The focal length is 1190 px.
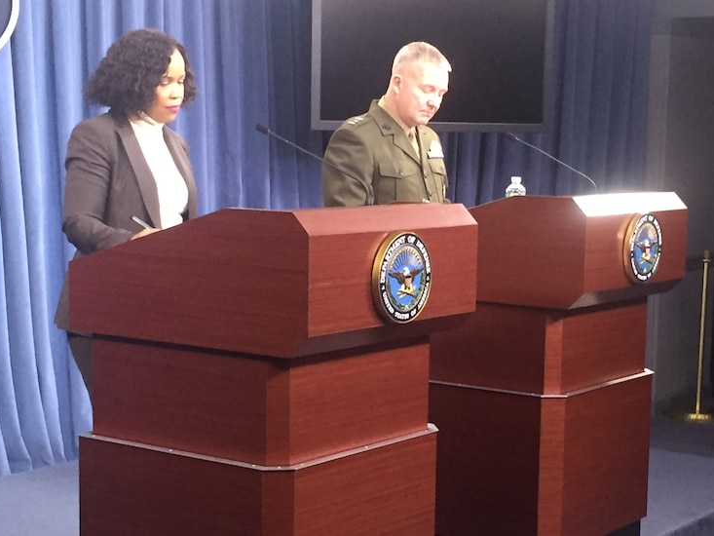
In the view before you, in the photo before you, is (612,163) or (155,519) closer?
(155,519)

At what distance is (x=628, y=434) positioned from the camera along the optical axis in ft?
9.95

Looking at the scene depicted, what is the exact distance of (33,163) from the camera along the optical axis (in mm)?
3821

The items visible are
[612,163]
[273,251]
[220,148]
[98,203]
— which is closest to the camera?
[273,251]

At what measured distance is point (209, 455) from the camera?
209cm

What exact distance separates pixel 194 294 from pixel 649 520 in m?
2.08

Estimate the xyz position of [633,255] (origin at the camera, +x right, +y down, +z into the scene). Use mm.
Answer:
(670, -30, 2888)

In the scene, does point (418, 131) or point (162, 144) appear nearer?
point (162, 144)

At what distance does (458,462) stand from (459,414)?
4.7 inches

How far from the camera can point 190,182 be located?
8.99 ft

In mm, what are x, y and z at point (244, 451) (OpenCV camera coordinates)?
(-194, 315, 2043)

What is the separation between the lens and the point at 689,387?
6280 millimetres

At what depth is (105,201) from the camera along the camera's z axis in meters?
2.61

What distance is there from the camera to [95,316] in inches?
86.1

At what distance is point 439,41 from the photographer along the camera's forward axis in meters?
4.79

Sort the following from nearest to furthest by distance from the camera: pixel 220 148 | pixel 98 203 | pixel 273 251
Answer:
pixel 273 251 < pixel 98 203 < pixel 220 148

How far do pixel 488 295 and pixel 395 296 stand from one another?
2.78ft

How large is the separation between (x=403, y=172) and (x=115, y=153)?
876 millimetres

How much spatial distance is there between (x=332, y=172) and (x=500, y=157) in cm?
267

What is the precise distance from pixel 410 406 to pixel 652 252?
1007 mm

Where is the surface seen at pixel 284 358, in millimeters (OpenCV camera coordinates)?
(-120, 149, 1977)

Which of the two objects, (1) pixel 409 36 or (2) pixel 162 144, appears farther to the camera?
(1) pixel 409 36

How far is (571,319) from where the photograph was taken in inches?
111
